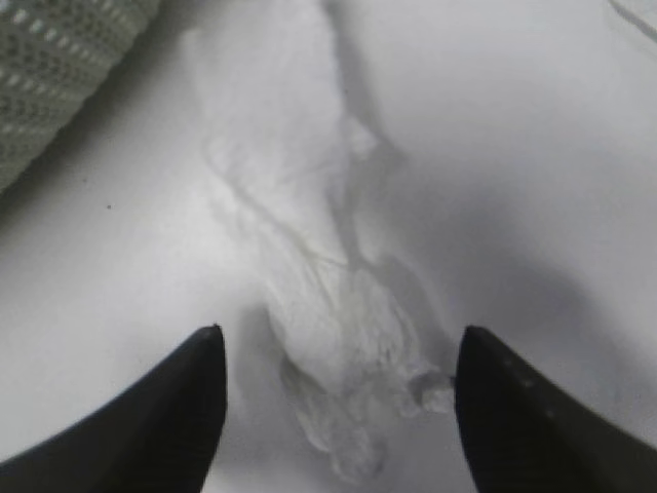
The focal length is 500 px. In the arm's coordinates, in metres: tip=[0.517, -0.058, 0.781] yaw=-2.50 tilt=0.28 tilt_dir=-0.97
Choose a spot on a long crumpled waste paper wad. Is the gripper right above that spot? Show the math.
Long crumpled waste paper wad: at (330, 297)
Going straight down, the gripper lands at: (339, 352)
Offset right in the image: about -0.003 m
Offset up in the image: about 0.014 m
Image right, in the arm's axes = (cos(yaw), sin(yaw)) = (cos(-2.50), sin(-2.50)) = (-0.801, -0.598)
Image up, in the arm's axes = (-sin(yaw), cos(yaw)) = (0.598, -0.801)
Move = offset right * image right + offset up * image up = -0.003 * (-0.801, -0.598) + 0.014 * (0.598, -0.801) = (0.011, -0.009) m
Target = tip + move = (0.517, -0.058) + (0.011, -0.009) = (0.528, -0.067) m
Length of the move = sqrt(0.011^2 + (-0.009)^2) = 0.014 m
Lined up (within 0.02 m)? 0.014 < 0.02, so yes
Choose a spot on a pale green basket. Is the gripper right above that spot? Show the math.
Pale green basket: at (51, 71)
Going straight down, the gripper lands at: (339, 352)
Offset right in the image: about -0.061 m
Offset up in the image: about 0.065 m
Image right, in the arm's axes = (cos(yaw), sin(yaw)) = (cos(-2.50), sin(-2.50)) = (-0.801, -0.598)
Image up, in the arm's axes = (-sin(yaw), cos(yaw)) = (0.598, -0.801)
Move = offset right * image right + offset up * image up = -0.061 * (-0.801, -0.598) + 0.065 * (0.598, -0.801) = (0.088, -0.016) m
Target = tip + move = (0.517, -0.058) + (0.088, -0.016) = (0.605, -0.074) m
Length of the move = sqrt(0.088^2 + (-0.016)^2) = 0.089 m
Lined up (within 0.02 m)? 0.089 >= 0.02, so no
